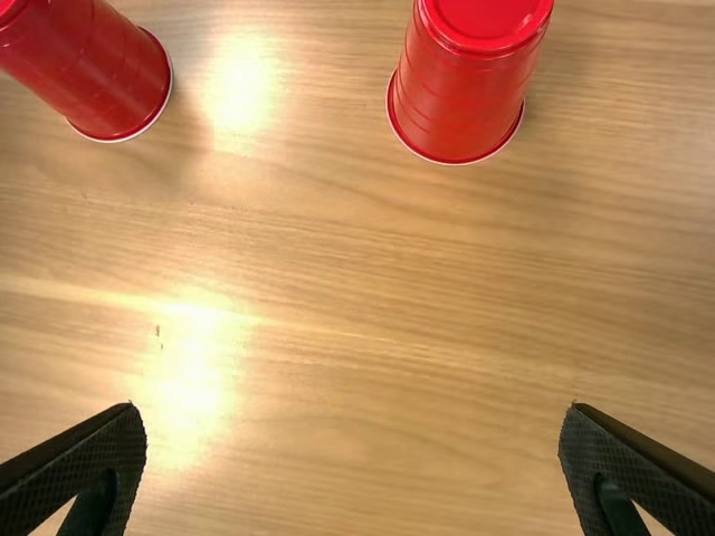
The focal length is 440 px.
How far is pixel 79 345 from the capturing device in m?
0.328

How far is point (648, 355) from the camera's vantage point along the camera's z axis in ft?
0.947

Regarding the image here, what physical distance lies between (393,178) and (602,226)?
148 millimetres

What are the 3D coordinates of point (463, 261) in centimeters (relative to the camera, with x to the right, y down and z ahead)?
(7.9, -0.6, 30.5)

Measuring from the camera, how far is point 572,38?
1.012 feet

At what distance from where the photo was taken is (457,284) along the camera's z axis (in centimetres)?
30.4

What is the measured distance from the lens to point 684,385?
0.936ft

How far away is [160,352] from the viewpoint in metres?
0.321

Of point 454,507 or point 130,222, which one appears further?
point 130,222

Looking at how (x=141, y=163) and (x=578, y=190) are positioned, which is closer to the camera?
(x=578, y=190)

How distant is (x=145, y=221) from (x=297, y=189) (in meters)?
0.120

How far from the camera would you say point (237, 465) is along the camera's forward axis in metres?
0.310

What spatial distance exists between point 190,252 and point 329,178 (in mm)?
118

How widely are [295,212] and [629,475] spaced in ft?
0.896

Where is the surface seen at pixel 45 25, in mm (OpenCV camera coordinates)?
(-172, -138, 242)

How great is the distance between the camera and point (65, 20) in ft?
0.817

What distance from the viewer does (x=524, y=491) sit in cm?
29.0

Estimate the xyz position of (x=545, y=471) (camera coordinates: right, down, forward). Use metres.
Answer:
(0.132, 0.136, 0.290)

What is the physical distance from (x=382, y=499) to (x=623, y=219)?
256 mm

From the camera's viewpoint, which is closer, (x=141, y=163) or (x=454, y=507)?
(x=454, y=507)

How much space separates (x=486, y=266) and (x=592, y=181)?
0.311ft
